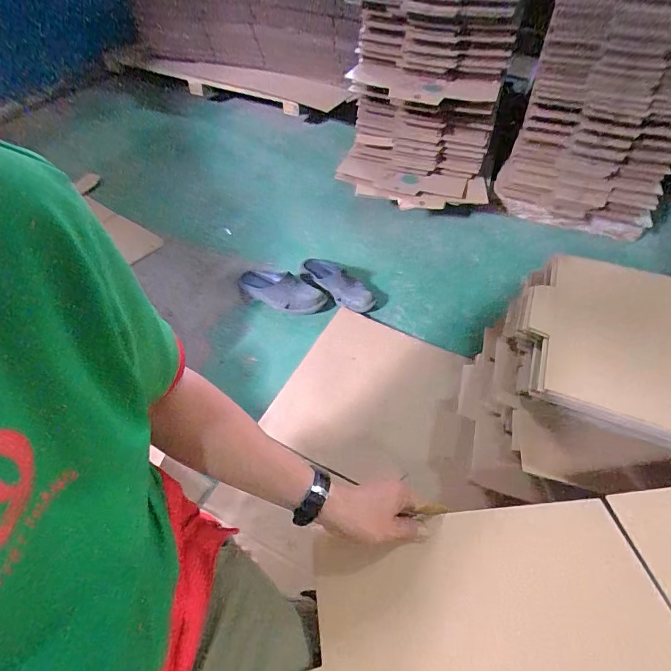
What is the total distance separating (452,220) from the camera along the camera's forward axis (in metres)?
1.375

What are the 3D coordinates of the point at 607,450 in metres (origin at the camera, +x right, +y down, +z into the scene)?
(0.458, 0.194, 0.704)

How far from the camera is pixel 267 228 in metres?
1.453

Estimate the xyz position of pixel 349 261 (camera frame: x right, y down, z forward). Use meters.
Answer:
(0.044, -0.234, 1.319)

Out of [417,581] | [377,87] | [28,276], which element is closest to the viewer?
[28,276]

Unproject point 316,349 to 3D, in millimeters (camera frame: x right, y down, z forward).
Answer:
(-48, 35, 1036)

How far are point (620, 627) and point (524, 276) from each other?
3.023 feet

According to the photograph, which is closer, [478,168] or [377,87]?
[377,87]

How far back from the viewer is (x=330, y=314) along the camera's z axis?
43.04 inches

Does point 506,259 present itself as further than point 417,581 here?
Yes

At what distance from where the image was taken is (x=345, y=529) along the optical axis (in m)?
0.444

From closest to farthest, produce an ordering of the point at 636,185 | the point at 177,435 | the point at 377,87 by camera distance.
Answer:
the point at 177,435
the point at 377,87
the point at 636,185

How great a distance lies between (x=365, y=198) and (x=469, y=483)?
92.5 centimetres

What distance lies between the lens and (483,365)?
2.998ft

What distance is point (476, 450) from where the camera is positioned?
2.584 ft

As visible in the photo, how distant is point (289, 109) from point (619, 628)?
1.791 m

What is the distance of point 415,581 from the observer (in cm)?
45.8

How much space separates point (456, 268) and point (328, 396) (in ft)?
2.012

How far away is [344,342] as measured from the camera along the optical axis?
1057 mm

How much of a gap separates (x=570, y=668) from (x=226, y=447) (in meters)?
0.404

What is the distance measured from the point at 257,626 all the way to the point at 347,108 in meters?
1.557

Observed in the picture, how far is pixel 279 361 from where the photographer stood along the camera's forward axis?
100.9 centimetres
